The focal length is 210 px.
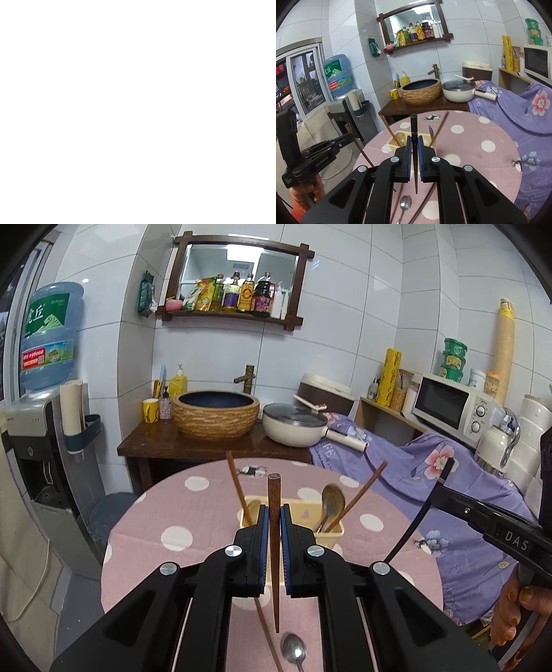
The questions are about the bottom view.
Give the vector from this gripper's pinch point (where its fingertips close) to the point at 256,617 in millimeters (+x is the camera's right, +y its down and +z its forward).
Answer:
(-30, 228, 139)

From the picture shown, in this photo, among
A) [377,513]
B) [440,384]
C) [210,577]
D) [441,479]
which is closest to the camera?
[210,577]

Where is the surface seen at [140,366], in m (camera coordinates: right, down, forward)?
(-0.641, -0.423, 0.791)

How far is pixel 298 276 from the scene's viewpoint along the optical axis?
84.2 centimetres

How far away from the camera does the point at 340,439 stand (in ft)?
2.74

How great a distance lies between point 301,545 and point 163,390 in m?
1.13

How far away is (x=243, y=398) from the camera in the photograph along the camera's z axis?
1.00 m

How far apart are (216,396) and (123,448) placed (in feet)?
1.73

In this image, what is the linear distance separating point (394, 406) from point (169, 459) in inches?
49.97

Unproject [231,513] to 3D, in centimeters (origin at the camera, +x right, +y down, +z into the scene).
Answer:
(-10.5, 13.9, 48.9)

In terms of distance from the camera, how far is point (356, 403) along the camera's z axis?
1324 mm

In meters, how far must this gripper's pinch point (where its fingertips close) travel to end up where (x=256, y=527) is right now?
0.03

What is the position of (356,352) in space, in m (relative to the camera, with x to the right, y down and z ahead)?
(0.510, -0.650, 1.151)

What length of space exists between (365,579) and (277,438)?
0.80 meters

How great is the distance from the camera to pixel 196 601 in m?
0.05

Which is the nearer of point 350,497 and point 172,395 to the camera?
point 350,497

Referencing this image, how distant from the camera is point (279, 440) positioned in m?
0.86

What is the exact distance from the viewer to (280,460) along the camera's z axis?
0.77 m

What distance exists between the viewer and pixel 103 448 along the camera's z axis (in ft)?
2.30

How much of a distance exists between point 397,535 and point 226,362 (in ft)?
3.57

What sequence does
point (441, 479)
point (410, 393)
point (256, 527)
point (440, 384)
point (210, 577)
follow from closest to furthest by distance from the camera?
point (210, 577), point (256, 527), point (441, 479), point (440, 384), point (410, 393)

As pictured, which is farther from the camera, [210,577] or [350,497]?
[350,497]

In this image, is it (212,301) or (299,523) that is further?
(212,301)

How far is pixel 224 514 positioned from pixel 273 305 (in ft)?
3.21

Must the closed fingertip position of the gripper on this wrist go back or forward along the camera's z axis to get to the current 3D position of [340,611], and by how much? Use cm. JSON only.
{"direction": "back", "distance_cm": 8.3}

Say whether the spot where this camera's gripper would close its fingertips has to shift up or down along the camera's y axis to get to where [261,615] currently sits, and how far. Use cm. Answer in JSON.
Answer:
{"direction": "down", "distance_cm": 22.3}

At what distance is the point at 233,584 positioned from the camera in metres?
0.07
